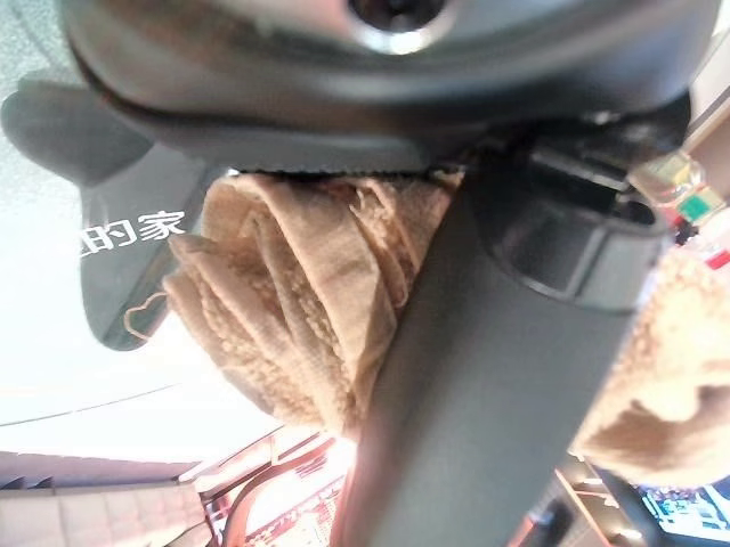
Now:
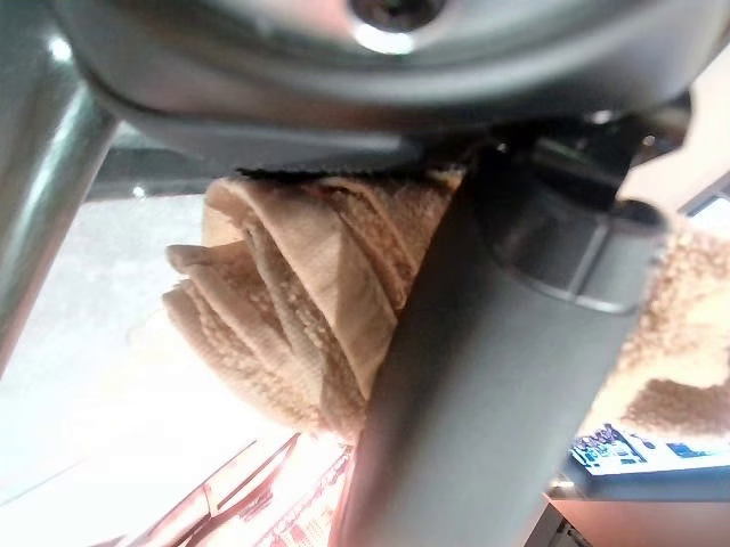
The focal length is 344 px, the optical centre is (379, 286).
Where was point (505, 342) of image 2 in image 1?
moved
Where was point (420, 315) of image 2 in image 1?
on the gripper
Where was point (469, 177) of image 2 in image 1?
on the gripper
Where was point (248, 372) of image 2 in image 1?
moved
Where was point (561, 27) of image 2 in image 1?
on the gripper
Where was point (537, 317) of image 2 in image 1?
moved
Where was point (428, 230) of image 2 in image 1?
moved
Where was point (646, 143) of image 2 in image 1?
on the gripper
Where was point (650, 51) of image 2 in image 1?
on the gripper
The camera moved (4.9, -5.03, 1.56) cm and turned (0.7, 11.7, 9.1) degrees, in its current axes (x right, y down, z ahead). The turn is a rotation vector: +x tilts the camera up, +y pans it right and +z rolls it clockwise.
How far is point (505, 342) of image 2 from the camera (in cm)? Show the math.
In image 1: it moved, so can't triangulate
Depth ≈ 5.7 cm
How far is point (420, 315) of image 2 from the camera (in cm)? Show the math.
In image 1: it moves with the camera, so can't triangulate
Depth ≈ 6.6 cm
